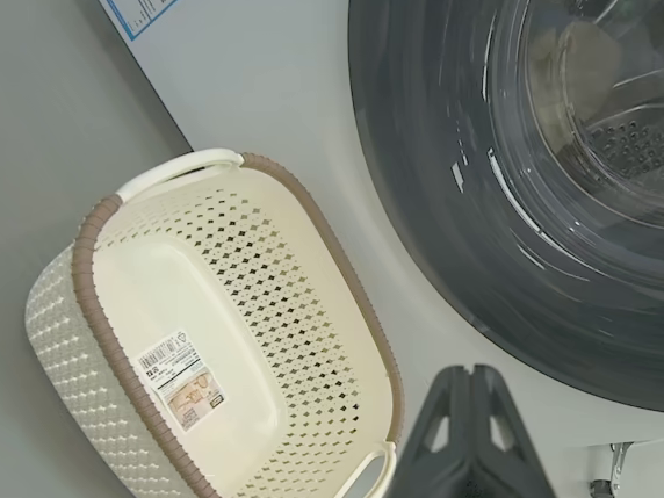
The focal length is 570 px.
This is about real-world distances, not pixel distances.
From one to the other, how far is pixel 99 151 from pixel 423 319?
0.35 m

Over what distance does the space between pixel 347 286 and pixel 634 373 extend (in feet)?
0.84

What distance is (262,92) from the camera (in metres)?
0.49

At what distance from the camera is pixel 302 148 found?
0.49 metres

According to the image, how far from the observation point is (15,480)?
46.4cm

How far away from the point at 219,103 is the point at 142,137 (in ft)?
0.31

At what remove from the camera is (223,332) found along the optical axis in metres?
0.58

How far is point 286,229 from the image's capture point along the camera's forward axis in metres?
0.52

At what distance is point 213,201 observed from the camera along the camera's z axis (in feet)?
1.71

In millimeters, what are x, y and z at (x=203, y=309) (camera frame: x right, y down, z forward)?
(-118, 60, 576)

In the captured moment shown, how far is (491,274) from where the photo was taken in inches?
17.08

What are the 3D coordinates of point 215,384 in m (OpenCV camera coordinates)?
(-0.111, 0.134, 0.579)

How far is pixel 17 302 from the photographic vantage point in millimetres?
515

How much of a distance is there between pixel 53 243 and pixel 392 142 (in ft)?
1.04

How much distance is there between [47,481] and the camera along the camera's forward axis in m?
0.48

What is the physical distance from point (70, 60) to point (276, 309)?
0.948 ft

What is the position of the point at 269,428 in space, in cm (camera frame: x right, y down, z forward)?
(-6.0, 17.8, 57.0)

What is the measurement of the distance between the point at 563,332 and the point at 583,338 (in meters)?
0.02
